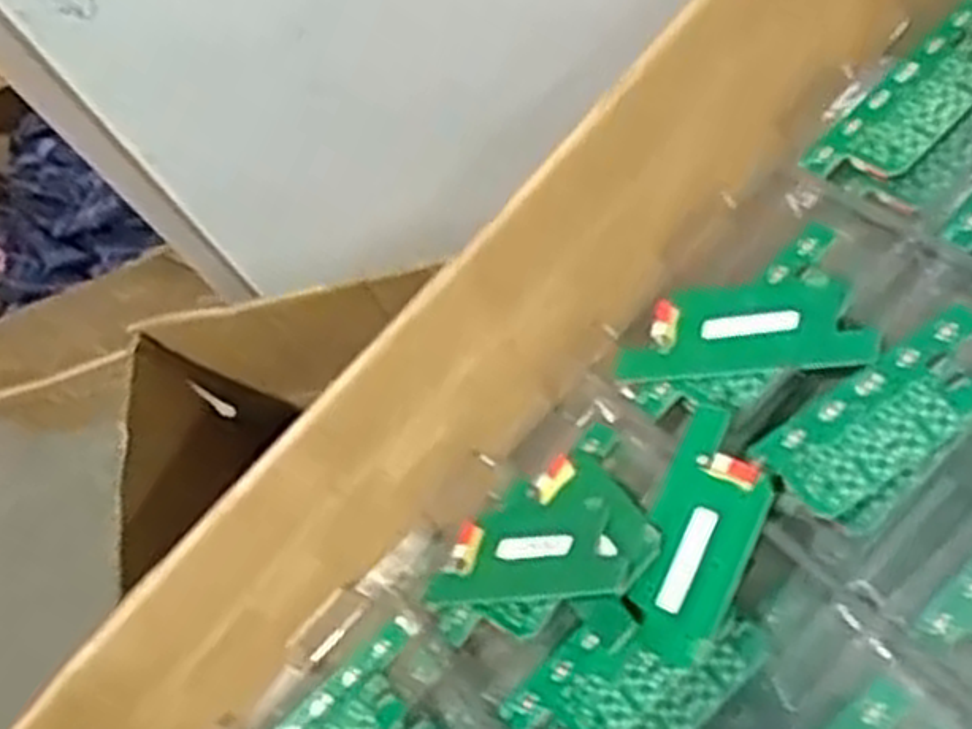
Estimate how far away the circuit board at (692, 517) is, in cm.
56.4
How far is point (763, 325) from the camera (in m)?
0.623
